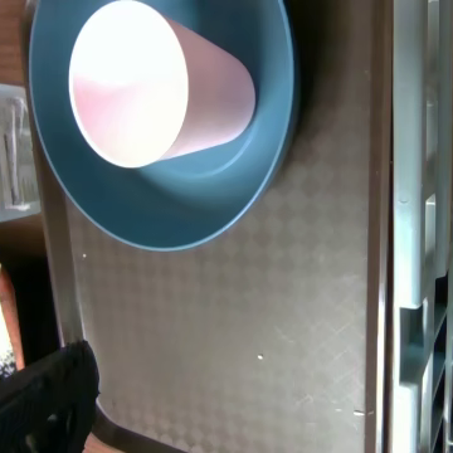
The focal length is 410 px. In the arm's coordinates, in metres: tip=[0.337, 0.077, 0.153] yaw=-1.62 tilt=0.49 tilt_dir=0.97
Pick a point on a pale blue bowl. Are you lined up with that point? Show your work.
Pale blue bowl: at (165, 205)
Going straight down, the gripper lands at: (405, 240)
Gap right in the picture ≈ -0.167 m
Gap up in the picture ≈ 0.013 m
Picture right, in the arm's axes = (cos(yaw), sin(yaw)) = (cos(-1.62), sin(-1.62)) = (-0.049, -0.999)
Picture up, in the arm's axes = (-sin(yaw), cos(yaw)) = (0.999, -0.049)
Move = gap right * picture right + gap up * picture up = -0.167 * (-0.049, -0.999) + 0.013 * (0.999, -0.049) = (0.021, 0.166) m
Goal = tip + move = (0.337, 0.077) + (0.021, 0.166) = (0.358, 0.243) m
Distance to move = sqrt(0.021^2 + 0.166^2) = 0.167 m
Lined up (within 0.02 m)? 0.167 >= 0.02, so no
